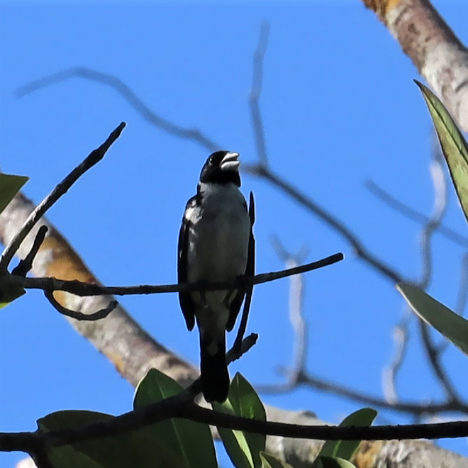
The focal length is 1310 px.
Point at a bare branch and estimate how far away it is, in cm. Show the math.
Position in the image: (171, 286)
Opposite edges: (18, 283), (342, 258)
Apparent span = sqrt((342 - 18)^2 + (283 - 258)^2) = 325 px
Physical span: about 13.8 cm
Distance = focal length * physical span / apparent span = 1310 * 13.8 / 325 = 55.6 cm
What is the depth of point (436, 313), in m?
0.54
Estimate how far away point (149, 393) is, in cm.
63.6
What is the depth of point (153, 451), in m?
0.59
